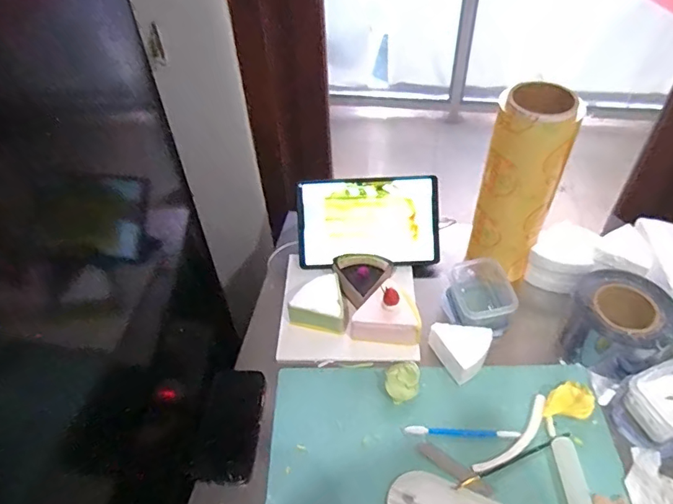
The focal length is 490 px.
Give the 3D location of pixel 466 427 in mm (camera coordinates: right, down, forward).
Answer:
(172, 233, 655)

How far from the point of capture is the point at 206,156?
2.993 ft

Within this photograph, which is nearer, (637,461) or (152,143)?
(637,461)

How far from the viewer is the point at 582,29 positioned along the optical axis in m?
2.104

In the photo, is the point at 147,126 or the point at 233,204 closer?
the point at 147,126

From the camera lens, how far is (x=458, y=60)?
219.5 cm

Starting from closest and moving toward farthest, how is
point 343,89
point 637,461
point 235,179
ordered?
point 637,461 < point 235,179 < point 343,89

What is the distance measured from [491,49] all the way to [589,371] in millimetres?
1941

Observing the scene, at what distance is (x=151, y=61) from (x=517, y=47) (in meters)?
1.973

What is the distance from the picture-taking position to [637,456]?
0.598m

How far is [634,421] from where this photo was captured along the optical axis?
2.110 feet

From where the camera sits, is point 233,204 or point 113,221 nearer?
point 113,221

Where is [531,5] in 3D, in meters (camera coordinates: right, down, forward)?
(0.819, -1.035, 2.074)

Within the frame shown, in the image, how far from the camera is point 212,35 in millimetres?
784

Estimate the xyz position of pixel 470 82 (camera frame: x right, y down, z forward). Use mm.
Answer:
(639, -814, 2363)

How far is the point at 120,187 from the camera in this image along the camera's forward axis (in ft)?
2.813

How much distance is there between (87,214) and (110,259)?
0.273 feet

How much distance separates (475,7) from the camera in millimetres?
2068

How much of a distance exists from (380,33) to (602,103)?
1017 mm

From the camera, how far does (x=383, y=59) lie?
2368 millimetres

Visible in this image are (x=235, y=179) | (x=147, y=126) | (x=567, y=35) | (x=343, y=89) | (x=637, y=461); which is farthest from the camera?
(x=343, y=89)

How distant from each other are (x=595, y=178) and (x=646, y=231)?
155.9cm

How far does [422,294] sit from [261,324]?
27.1 centimetres
